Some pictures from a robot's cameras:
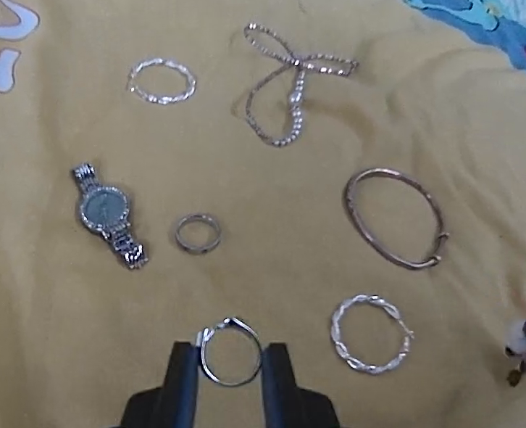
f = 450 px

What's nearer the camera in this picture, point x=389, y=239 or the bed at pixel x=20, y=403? bed at pixel x=20, y=403
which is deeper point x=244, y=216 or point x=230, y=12 point x=230, y=12
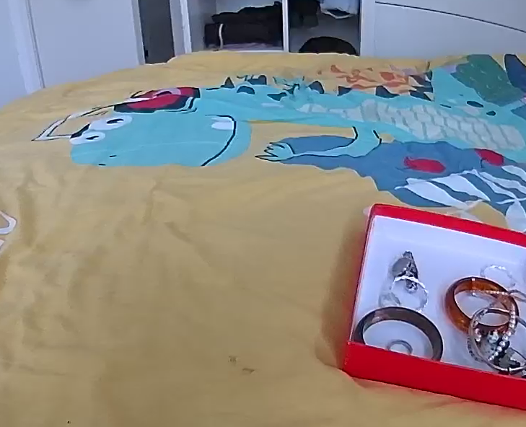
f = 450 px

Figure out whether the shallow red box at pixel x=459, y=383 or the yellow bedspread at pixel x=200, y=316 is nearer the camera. shallow red box
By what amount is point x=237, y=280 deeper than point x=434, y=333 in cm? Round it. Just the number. 7
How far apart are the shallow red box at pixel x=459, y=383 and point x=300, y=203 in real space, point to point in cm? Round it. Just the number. 30
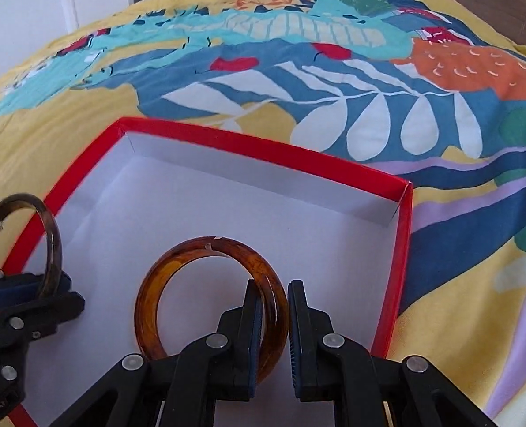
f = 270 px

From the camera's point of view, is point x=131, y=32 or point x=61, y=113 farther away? point x=131, y=32
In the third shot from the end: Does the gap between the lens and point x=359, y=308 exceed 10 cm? Yes.
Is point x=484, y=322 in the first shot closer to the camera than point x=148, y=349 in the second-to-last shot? Yes.
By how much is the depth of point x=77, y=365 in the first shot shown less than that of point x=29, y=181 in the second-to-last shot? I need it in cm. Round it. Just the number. 49
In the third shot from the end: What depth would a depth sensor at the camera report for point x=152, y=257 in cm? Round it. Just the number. 19
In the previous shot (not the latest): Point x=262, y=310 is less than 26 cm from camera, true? No.
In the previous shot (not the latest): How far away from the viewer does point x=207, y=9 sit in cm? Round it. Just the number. 182
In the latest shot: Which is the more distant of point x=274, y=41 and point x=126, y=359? point x=274, y=41
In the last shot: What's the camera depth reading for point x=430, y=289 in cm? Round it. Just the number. 12
